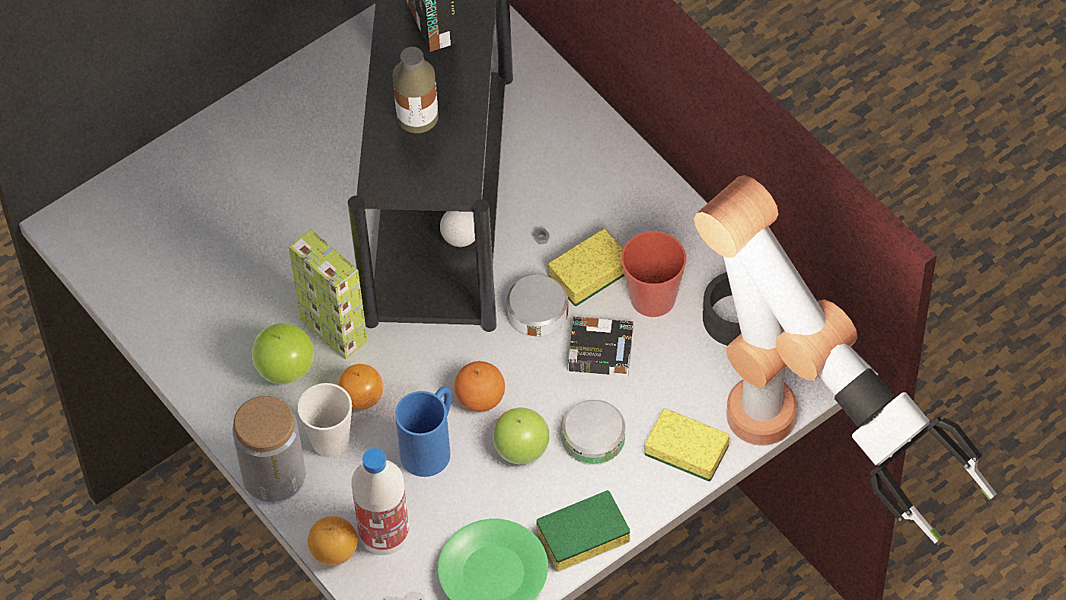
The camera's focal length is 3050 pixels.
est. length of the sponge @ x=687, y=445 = 0.10 meters
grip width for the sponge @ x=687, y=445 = 0.07 meters
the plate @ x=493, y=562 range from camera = 4.04 meters
